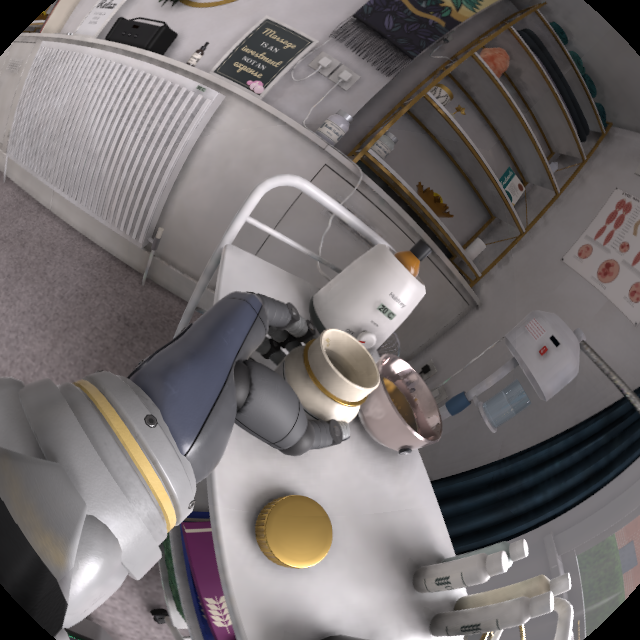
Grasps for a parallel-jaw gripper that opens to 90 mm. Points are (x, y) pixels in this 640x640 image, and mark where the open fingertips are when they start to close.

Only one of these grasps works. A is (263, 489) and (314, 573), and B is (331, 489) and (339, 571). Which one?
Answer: A

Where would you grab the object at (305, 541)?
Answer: [[287, 485], [297, 579]]

